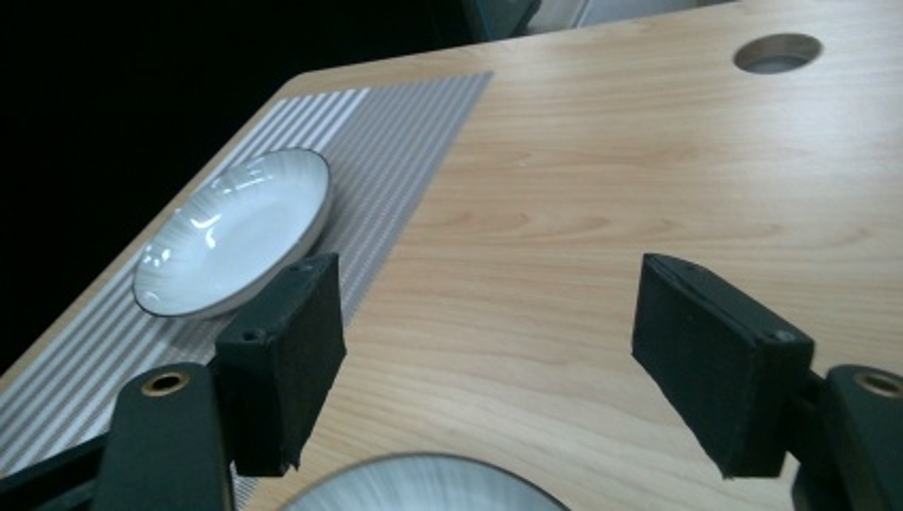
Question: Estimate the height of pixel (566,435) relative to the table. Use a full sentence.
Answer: Relative to the table, the height of pixel (566,435) is 0.000m.

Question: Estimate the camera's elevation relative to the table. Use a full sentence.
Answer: The camera is 0.209m above the table.

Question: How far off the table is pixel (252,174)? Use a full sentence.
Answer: Relative to the table, the height of pixel (252,174) is 0.024m.

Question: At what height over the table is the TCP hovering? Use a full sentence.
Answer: The fingertips are 0.124m off the table.

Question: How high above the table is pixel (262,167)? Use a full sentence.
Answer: Measured up from the table, pixel (262,167) is at 0.026m.

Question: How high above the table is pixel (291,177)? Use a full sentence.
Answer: Measured up from the table, pixel (291,177) is at 0.016m.

